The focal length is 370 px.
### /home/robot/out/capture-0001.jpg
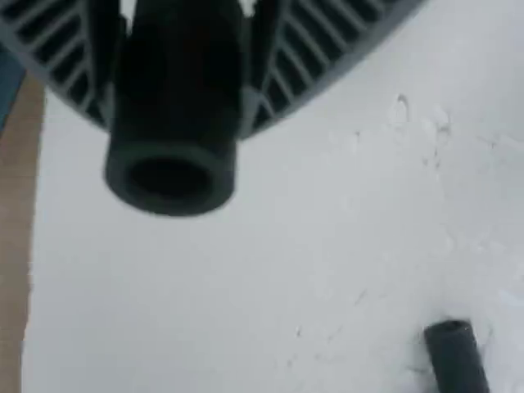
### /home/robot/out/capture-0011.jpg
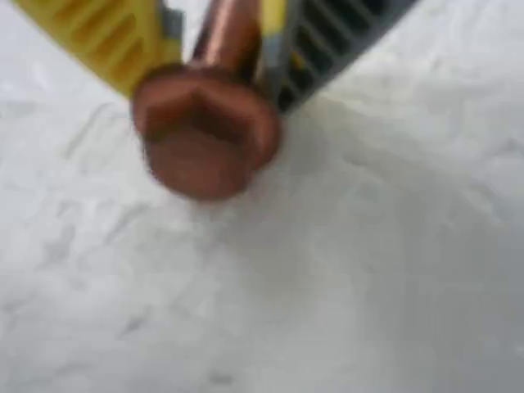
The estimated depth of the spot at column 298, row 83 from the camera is 9 cm.
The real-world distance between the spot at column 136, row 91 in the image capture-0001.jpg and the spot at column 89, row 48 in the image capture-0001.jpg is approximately 1 cm.
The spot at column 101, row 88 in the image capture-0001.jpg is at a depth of 8 cm.
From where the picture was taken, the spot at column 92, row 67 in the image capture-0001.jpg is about 7 cm away.
